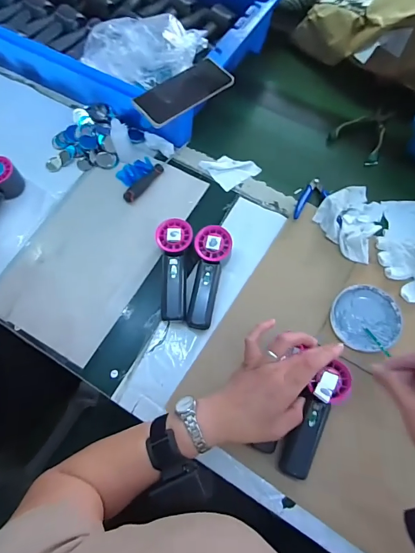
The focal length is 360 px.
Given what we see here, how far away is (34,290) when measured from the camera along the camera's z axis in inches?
22.95

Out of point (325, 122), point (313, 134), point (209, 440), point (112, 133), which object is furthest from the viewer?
point (325, 122)

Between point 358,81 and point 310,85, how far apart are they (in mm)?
104

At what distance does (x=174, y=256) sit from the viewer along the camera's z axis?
564 mm

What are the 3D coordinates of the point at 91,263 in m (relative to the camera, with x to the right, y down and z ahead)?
(-0.193, -0.022, 0.599)

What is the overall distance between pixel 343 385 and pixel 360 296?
149mm

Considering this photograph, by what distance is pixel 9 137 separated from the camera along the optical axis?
27.95 inches

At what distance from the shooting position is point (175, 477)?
1.356 feet

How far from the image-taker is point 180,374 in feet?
1.752

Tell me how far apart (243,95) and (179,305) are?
1.964ft

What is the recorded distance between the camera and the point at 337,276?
58.4 cm

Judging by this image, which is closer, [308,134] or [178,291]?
[178,291]

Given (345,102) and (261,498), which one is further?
(345,102)

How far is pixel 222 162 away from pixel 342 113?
1.093 feet

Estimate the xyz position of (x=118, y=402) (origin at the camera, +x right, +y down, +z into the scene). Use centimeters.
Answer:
(-12.9, 18.1, 52.1)

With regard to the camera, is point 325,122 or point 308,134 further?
point 325,122

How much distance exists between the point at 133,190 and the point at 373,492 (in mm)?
579

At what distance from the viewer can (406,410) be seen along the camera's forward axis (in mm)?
378

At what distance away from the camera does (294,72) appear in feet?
2.715

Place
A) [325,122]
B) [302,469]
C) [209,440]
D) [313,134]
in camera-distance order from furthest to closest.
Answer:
1. [325,122]
2. [313,134]
3. [302,469]
4. [209,440]

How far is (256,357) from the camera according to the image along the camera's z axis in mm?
446

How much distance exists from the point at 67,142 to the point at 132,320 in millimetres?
378

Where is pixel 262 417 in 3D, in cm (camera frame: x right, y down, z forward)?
(6.1, 15.6, 40.0)
